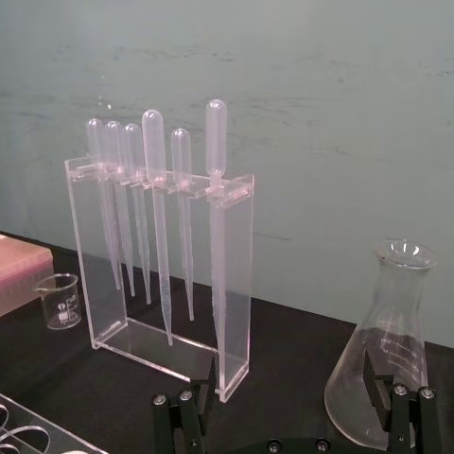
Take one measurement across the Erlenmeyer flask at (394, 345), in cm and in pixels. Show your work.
True size ≈ 5.2 cm
Endpoints: (354, 332), (424, 356)
Apparent size = √((424 − 354)² + (356 − 332)²) = 74 px
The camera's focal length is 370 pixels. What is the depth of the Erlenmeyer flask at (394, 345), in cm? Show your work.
Depth = focal length × true size / apparent size = 370 × 5.2 / 74 = 26.0 cm
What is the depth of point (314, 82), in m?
0.610
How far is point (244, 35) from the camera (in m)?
0.629
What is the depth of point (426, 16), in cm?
51.7
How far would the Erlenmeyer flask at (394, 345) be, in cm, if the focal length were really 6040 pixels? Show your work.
Depth = focal length × true size / apparent size = 6040 × 5.2 / 74 = 424.4 cm
